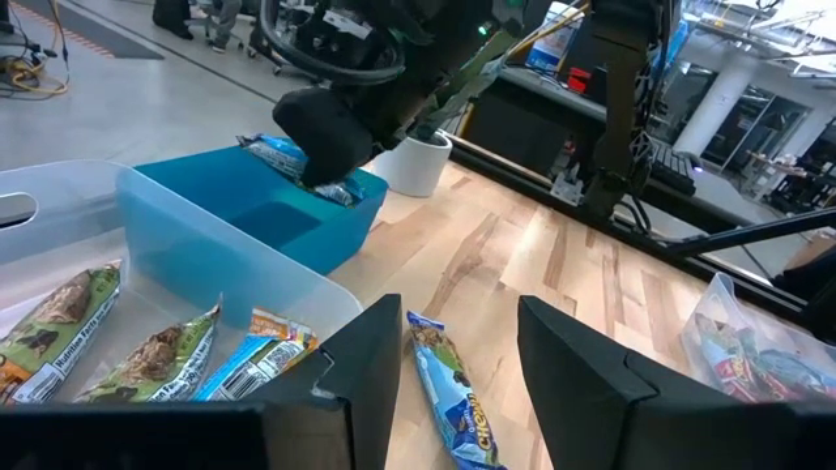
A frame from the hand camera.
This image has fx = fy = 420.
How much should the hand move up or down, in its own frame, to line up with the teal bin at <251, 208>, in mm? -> Move 58 mm down.
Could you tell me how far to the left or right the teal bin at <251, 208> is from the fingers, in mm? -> I'd say 179 mm to the left.
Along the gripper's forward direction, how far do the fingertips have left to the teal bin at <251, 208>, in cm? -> Looks like 30.4 cm.
